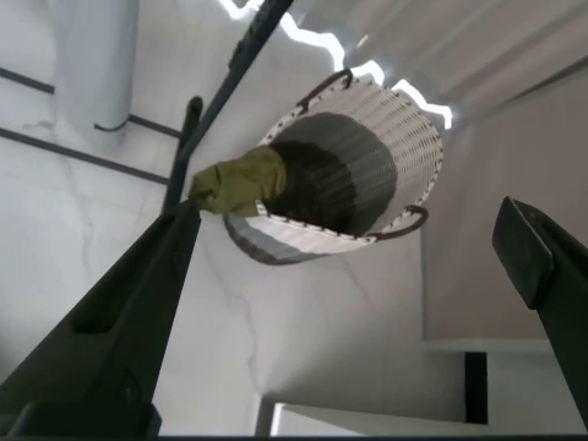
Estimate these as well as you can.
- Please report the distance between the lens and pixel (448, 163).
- about 149.5cm
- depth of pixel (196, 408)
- about 96.9cm
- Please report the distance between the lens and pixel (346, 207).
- about 117.8cm
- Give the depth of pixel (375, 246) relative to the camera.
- about 135.8cm
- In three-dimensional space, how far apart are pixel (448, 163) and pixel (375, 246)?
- about 46.5cm
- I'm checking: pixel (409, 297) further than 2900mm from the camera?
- no
